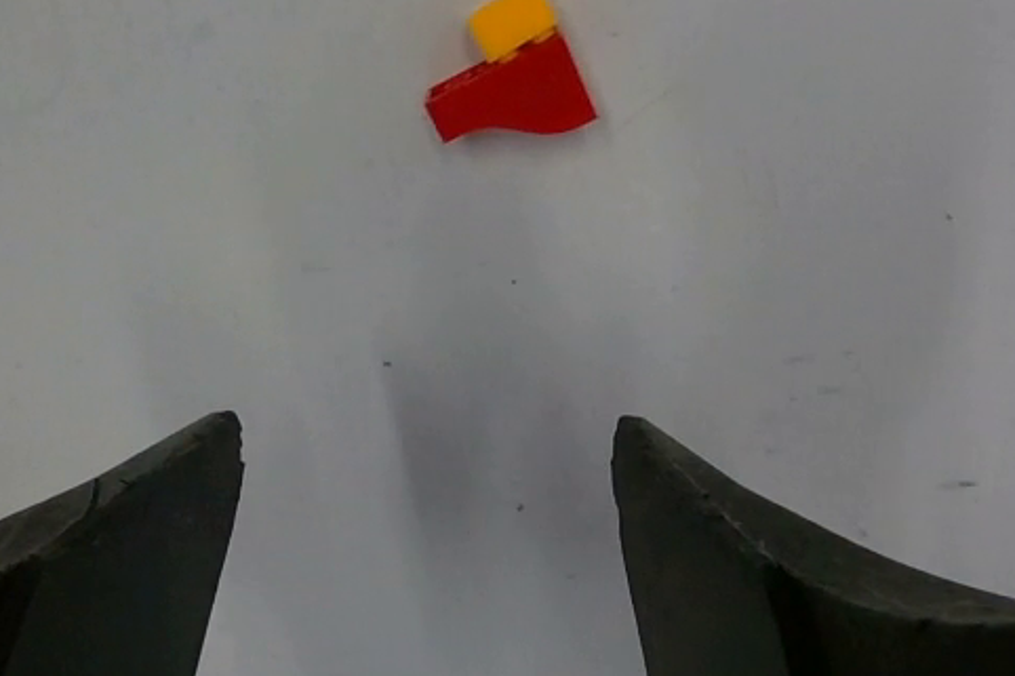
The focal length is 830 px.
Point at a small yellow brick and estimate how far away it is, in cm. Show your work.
Location: (516, 17)
Endpoints: (478, 41), (547, 0)
Span in the image = √((547 - 478)² + (41 - 0)²) = 80 px
Real span ≈ 1.6 cm
Distance from the camera = focal length × real span / span in the image = 830 × 1.6 / 80 = 16.6 cm
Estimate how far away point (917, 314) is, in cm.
20.8
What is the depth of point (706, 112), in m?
0.19
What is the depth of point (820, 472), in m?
0.23
